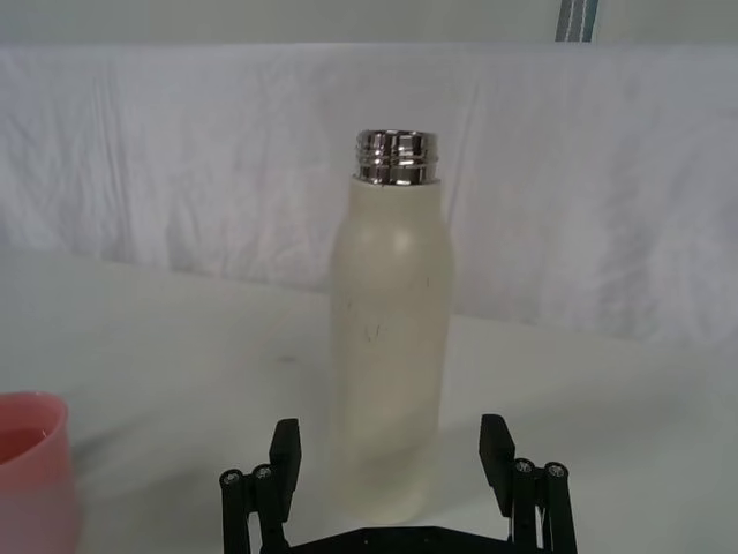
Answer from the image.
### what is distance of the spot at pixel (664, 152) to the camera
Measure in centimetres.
Roughly 49.4 cm

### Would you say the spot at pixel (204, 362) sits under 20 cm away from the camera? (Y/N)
N

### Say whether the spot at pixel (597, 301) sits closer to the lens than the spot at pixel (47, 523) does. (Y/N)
N

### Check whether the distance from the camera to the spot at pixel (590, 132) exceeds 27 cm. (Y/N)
Y

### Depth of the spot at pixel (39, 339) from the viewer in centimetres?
Roughly 49.3 cm

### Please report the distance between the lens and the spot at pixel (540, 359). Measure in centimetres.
Roughly 47.3 cm

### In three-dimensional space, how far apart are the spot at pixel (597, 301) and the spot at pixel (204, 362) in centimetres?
Roughly 47.5 cm

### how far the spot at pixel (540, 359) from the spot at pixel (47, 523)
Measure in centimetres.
Roughly 42.1 cm

